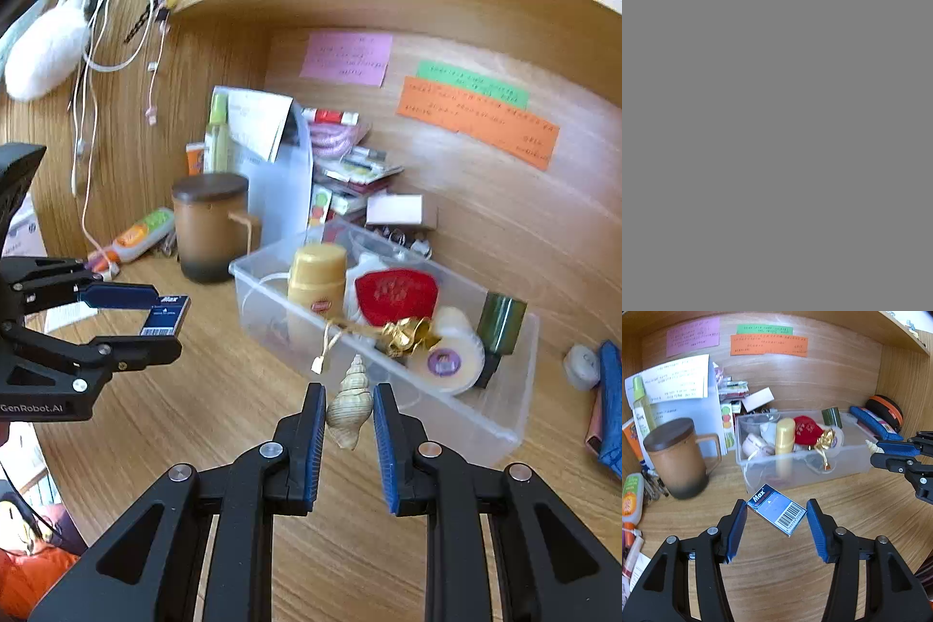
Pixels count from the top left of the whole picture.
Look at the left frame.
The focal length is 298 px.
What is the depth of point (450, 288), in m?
0.297
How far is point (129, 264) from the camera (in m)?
0.322
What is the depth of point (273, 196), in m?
0.351
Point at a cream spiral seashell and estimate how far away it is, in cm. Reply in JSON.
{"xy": [350, 405], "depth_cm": 11.5}
